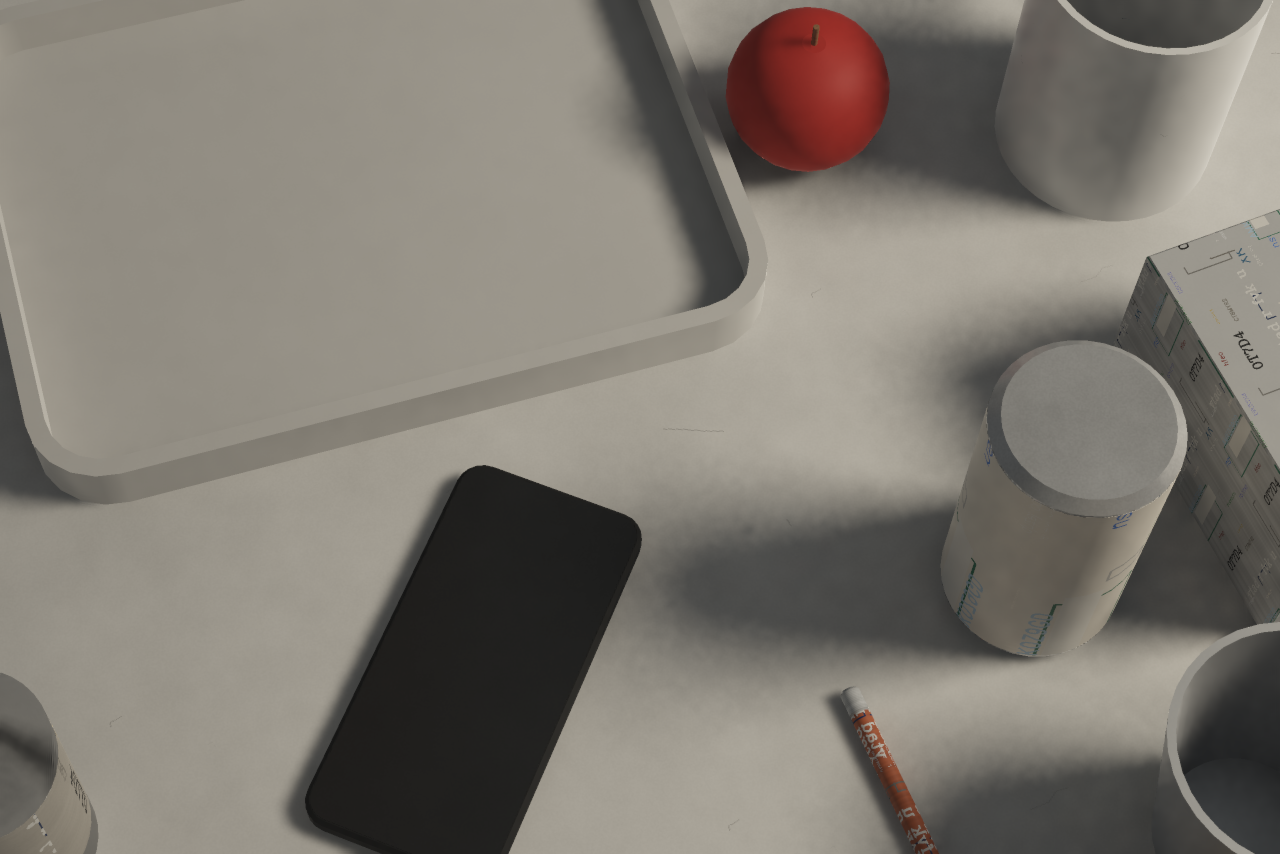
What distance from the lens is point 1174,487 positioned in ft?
3.03

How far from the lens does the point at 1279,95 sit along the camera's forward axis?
3.325ft

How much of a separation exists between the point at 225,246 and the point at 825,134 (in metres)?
0.24

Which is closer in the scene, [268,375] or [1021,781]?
[1021,781]

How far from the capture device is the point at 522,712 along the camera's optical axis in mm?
865

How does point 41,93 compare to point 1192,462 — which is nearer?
point 1192,462

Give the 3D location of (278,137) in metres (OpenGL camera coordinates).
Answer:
(-0.146, 0.117, -0.987)

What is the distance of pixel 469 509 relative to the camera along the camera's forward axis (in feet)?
2.96

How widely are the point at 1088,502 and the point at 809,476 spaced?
16.0 centimetres

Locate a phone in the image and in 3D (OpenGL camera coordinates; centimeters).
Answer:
(475, 670), at (-5.9, -8.7, -87.2)

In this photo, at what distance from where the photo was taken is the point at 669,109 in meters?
1.00

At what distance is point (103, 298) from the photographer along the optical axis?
0.95 meters

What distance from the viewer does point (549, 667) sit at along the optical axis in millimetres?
873

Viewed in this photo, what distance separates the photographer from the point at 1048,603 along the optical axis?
844mm

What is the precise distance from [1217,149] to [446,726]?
40.1 centimetres

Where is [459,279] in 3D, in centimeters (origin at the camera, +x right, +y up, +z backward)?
(-7.1, 5.8, -95.7)

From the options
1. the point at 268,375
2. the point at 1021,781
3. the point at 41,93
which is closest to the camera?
the point at 1021,781

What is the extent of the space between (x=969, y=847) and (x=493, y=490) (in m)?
0.22
